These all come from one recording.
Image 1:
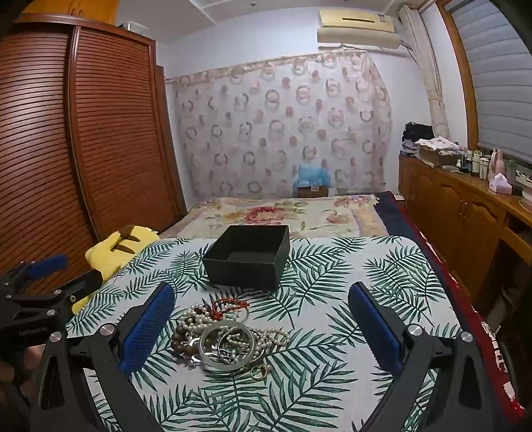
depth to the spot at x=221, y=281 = 1.2 feet.
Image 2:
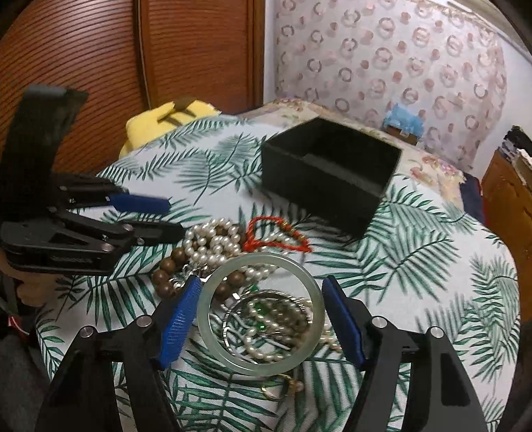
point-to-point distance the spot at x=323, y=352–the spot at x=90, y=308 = 0.7 feet.
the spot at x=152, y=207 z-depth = 0.6 feet.
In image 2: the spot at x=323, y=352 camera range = 0.4 feet.
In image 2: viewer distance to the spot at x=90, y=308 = 0.4 feet.
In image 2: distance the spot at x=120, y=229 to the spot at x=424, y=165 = 4.2 feet.
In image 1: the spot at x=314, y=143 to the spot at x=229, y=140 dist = 2.9 feet.
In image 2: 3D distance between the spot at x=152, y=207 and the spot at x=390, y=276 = 0.7 feet.
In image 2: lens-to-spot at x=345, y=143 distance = 0.9 feet.
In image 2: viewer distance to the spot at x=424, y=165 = 3.0 feet.
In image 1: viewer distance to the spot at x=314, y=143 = 6.8 feet.
